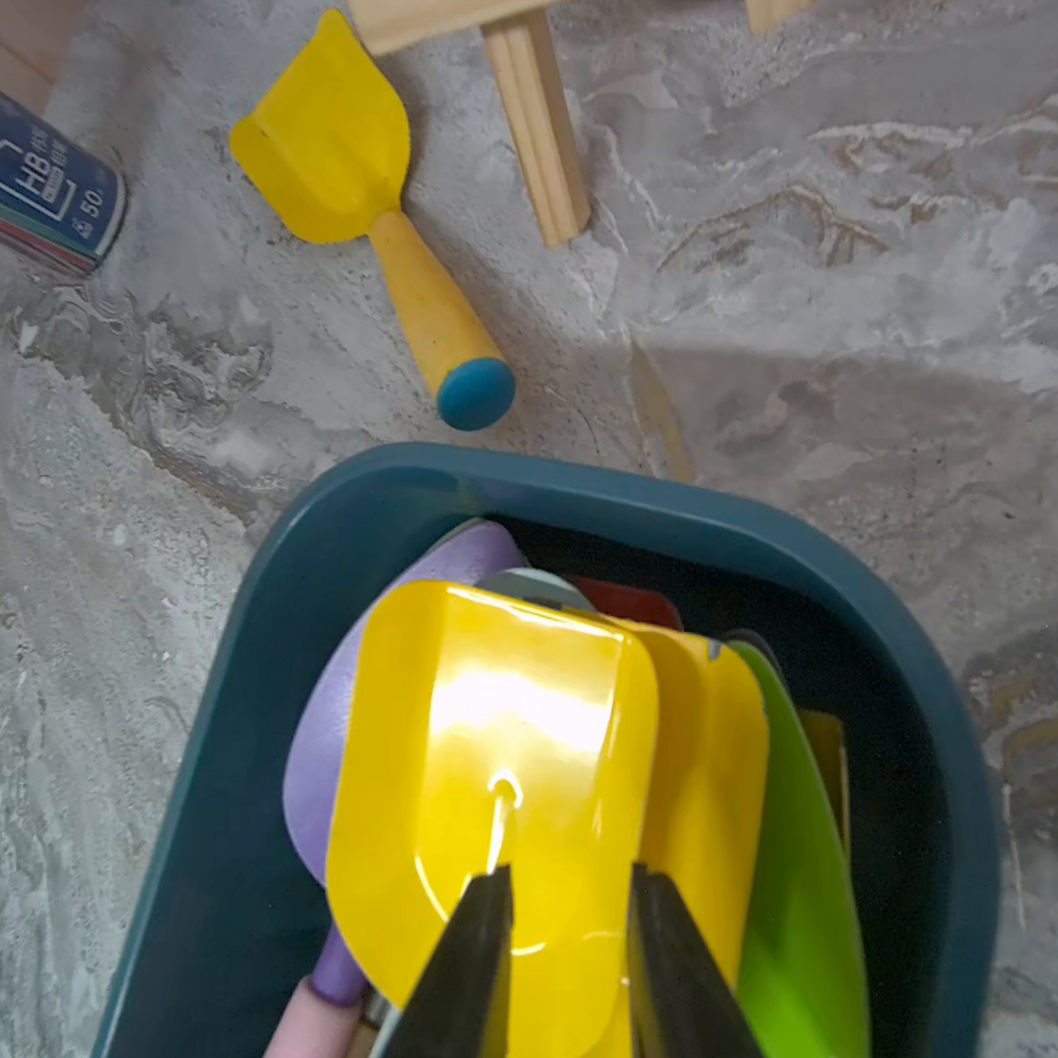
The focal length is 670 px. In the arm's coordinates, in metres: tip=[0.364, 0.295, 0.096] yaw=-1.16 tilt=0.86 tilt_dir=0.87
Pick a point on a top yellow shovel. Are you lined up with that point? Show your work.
Top yellow shovel: pixel (483, 764)
Spot straight below the gripper: (734, 835)
Gap right in the picture ≈ -0.032 m
Gap up in the picture ≈ 0.016 m
Picture right, in the arm's axes = (cos(yaw), sin(yaw)) = (cos(-1.16), sin(-1.16)) = (0.399, -0.917)
Picture up, in the arm's axes = (-sin(yaw), cos(yaw)) = (0.917, 0.399)
Move = gap right * picture right + gap up * picture up = -0.032 * (0.399, -0.917) + 0.016 * (0.917, 0.399) = (0.002, 0.036) m
Goal = tip + move = (0.364, 0.295) + (0.002, 0.036) = (0.366, 0.331) m
Length of the move = sqrt(0.002^2 + 0.036^2) = 0.036 m
Lined up (within 0.02 m)? 0.036 >= 0.02, so no
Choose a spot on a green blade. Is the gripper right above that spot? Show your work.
Green blade: pixel (798, 869)
Spot straight below the gripper: (734, 835)
Gap right in the picture ≈ 0.025 m
Gap up in the picture ≈ 0.001 m
Picture right, in the arm's axes = (cos(yaw), sin(yaw)) = (cos(-1.16), sin(-1.16)) = (0.399, -0.917)
Picture up, in the arm's axes = (-sin(yaw), cos(yaw)) = (0.917, 0.399)
Move = gap right * picture right + gap up * picture up = 0.025 * (0.399, -0.917) + 0.001 * (0.917, 0.399) = (0.011, -0.023) m
Goal = tip + move = (0.364, 0.295) + (0.011, -0.023) = (0.375, 0.272) m
Length of the move = sqrt(0.011^2 + (-0.023)^2) = 0.025 m
Lined up (within 0.02 m)? 0.025 >= 0.02, so no
